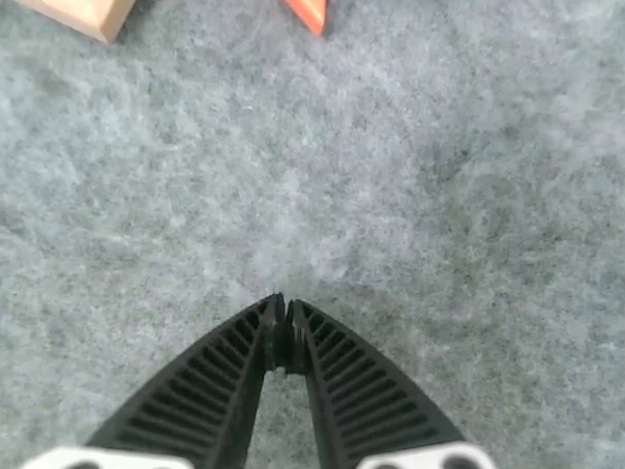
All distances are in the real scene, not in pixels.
The straight-line distance between point (152, 104) and point (262, 106) is 3.0 cm.
Point (512, 422) appears at a camera distance of 13.7 cm.
From the viewpoint of this photo, point (262, 106) is 13.5 cm away.
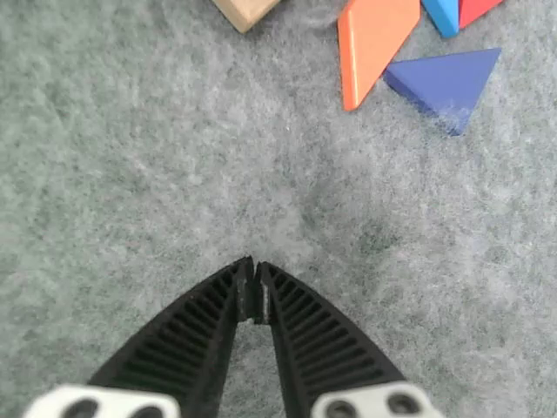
The straight-line distance between point (500, 219) and point (285, 274) is 12.6 cm.
Point (500, 219) appears at a camera distance of 19.0 cm.
From the viewpoint of this photo, point (285, 274) is 12.1 cm away.
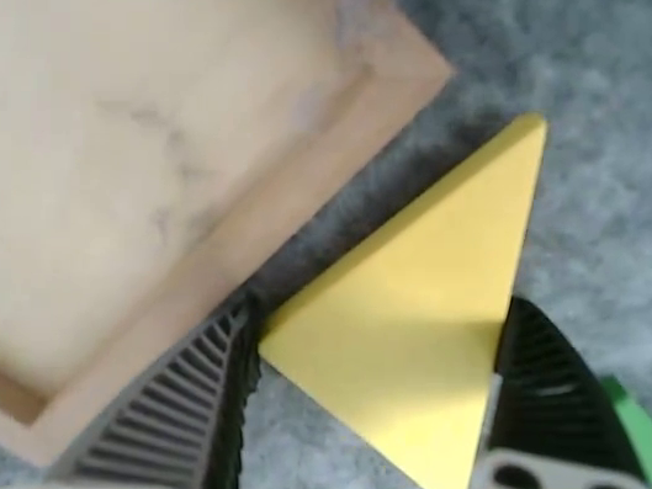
The straight-line distance between point (531, 89) and point (627, 234) is 3.8 cm.
Point (531, 89) appears at a camera distance of 10.5 cm.
From the viewpoint of this photo, point (579, 42) is 10.2 cm away.
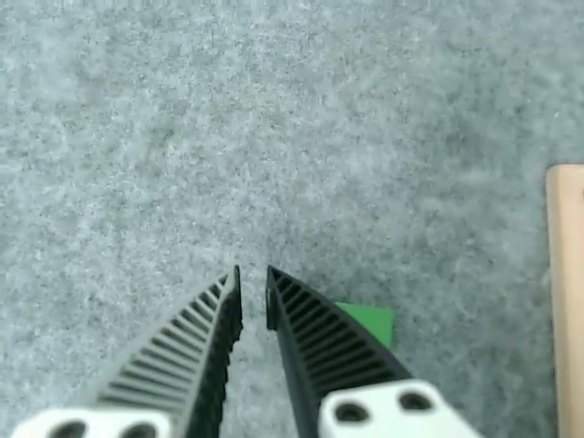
The straight-line distance between point (580, 375) and point (220, 38) is 19.6 cm.
Point (499, 397) appears at a camera distance of 14.8 cm.
From the viewpoint of this photo, point (401, 231) is 16.4 cm away.
